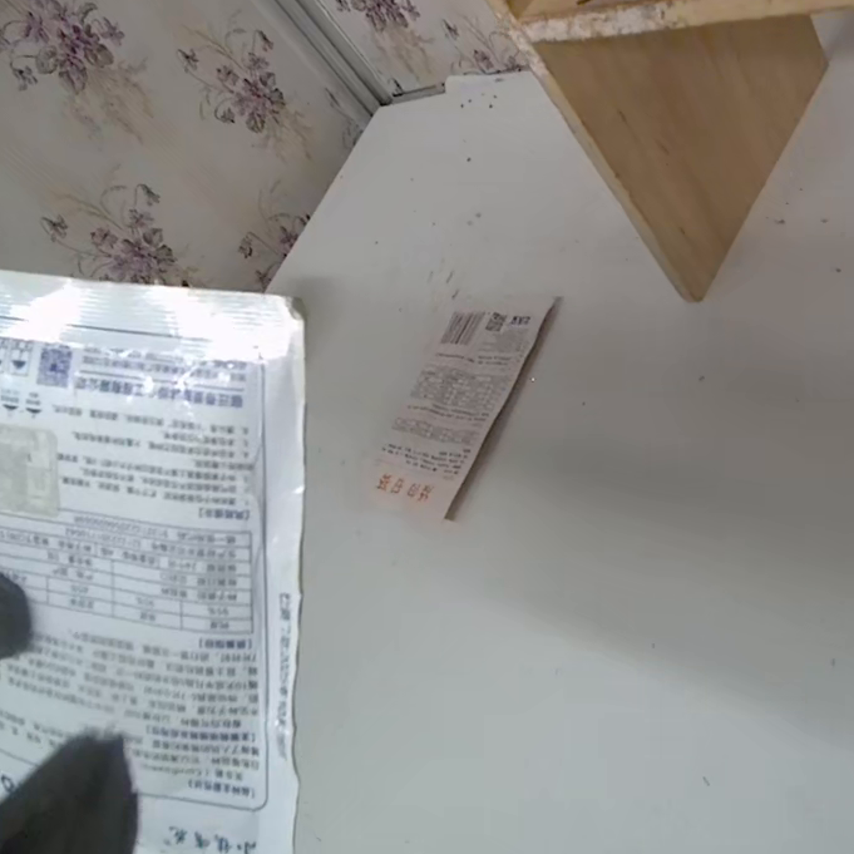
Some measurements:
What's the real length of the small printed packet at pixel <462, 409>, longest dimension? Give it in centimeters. Approximately 16 cm.
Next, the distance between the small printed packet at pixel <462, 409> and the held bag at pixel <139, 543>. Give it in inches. Approximately 16 in.
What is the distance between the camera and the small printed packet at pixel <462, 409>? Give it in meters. Approximately 0.60 m.
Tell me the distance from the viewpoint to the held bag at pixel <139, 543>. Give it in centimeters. Approximately 20 cm.
